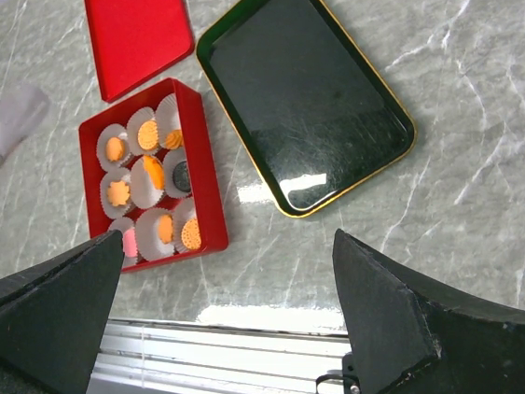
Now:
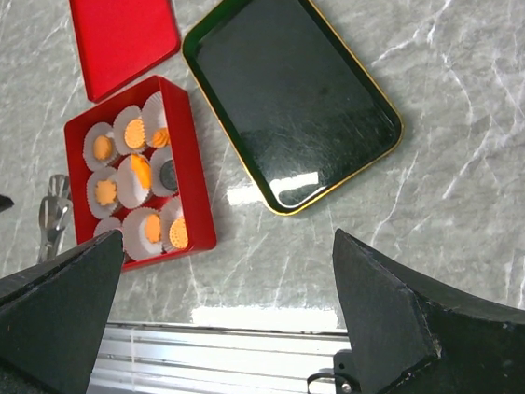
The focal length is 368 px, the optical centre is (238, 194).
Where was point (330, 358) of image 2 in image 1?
[339, 359]
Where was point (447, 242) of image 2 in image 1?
[458, 247]
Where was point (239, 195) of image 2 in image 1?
[250, 197]
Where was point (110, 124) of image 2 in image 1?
[123, 126]
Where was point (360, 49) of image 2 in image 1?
[374, 54]
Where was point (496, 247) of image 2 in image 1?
[508, 254]
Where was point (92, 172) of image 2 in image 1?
[106, 172]
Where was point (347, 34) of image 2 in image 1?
[361, 38]
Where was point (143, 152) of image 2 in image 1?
[156, 154]
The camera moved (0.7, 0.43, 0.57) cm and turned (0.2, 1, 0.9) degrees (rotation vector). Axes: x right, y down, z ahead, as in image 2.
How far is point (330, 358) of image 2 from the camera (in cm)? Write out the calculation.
Match in image 1: (339, 359)
Lens distortion: small
With the camera's turn undone = (339, 359) rotated by (-0.2, -1, -0.9) degrees = (335, 358)
Parallax in x = 335 − 330 = 5 px, too small to triangulate
Estimated depth ≈ 42.2 cm
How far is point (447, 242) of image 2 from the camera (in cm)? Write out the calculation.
Match in image 1: (458, 247)
Lens distortion: small
With the camera's turn undone = (458, 247) rotated by (-0.2, -1, -0.9) degrees = (450, 244)
Parallax in x = 450 − 447 = 3 px, too small to triangulate
Estimated depth ≈ 38.2 cm
